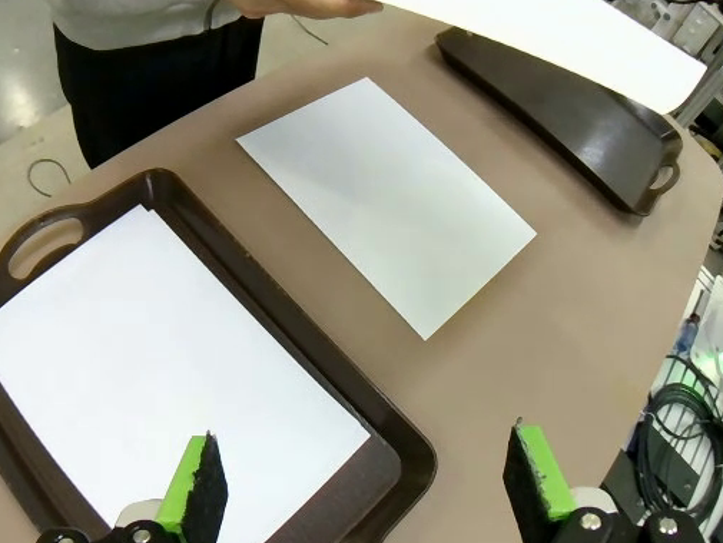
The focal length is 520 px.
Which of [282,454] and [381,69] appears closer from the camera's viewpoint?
[282,454]

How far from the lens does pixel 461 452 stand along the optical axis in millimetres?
444

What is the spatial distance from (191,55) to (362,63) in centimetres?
23.2

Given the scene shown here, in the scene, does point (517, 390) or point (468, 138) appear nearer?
point (517, 390)

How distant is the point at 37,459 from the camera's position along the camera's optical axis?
1.127 feet

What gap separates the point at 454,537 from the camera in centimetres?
40.4

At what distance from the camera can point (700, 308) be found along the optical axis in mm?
798

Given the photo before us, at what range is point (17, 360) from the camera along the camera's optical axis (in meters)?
0.375

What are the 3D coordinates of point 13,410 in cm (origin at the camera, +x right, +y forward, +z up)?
(-29.2, 35.5, -11.6)

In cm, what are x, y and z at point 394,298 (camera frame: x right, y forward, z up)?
(3.2, 50.2, -2.6)

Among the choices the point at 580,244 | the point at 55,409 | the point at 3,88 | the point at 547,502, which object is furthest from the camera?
the point at 3,88

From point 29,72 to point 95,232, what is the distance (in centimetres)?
173.9

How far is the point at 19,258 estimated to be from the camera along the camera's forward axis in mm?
409

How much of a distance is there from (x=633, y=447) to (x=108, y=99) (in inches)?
35.11

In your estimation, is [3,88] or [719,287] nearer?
[719,287]

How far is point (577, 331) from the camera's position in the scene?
539mm

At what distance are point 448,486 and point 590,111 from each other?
615 mm

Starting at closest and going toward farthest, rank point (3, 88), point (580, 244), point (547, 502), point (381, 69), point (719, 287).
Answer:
1. point (547, 502)
2. point (580, 244)
3. point (381, 69)
4. point (719, 287)
5. point (3, 88)

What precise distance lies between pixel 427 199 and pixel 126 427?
386 mm

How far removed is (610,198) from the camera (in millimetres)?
636

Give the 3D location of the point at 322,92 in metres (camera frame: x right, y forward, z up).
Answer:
(-0.047, 0.615, 0.222)

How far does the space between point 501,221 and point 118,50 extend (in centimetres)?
52.2

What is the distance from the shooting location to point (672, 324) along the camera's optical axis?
58.3 centimetres
